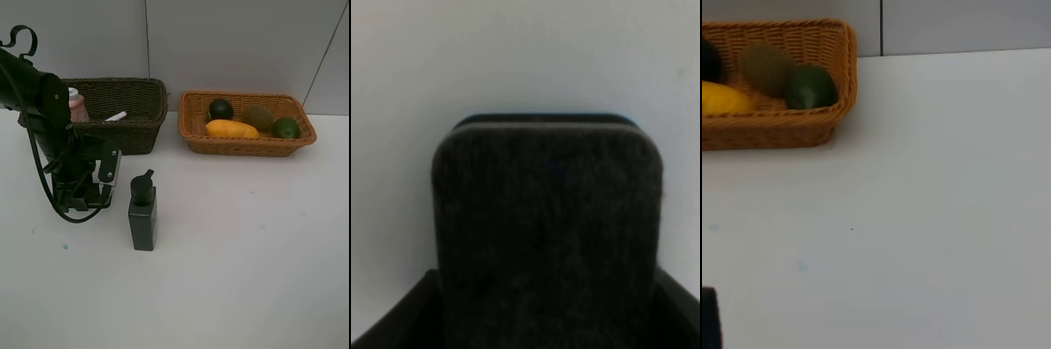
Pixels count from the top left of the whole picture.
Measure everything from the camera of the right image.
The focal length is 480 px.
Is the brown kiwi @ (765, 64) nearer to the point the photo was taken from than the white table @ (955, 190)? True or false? False.
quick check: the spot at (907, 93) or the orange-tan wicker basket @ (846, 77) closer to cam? The orange-tan wicker basket @ (846, 77).
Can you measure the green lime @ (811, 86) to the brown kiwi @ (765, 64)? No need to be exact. 8 centimetres.
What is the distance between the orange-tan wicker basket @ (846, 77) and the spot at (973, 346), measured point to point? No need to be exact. 28 centimetres.
